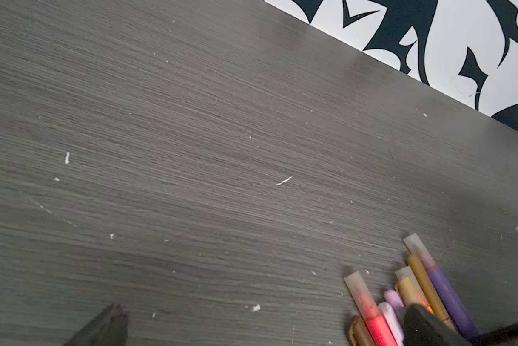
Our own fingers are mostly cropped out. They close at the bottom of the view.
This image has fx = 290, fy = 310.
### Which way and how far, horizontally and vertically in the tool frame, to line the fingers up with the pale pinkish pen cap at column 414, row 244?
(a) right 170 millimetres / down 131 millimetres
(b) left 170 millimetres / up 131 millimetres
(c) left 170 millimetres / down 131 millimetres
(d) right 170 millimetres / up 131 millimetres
a

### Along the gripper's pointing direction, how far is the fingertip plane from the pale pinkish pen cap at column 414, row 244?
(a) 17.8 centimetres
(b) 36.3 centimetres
a

